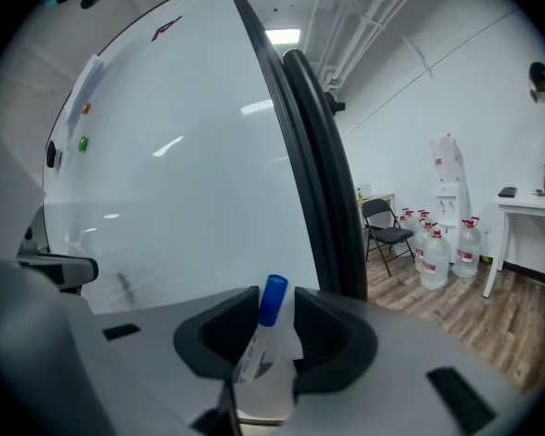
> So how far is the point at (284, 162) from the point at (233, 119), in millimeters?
My estimate is 58 mm.
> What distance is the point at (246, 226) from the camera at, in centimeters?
I'd say 11.1 cm.
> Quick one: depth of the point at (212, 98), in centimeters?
About 10.1 cm from the camera.
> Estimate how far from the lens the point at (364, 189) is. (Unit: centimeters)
I'd estimate 207.9 cm.
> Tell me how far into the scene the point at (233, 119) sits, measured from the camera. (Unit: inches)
It's about 4.0 in away.
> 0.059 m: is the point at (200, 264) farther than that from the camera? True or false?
True
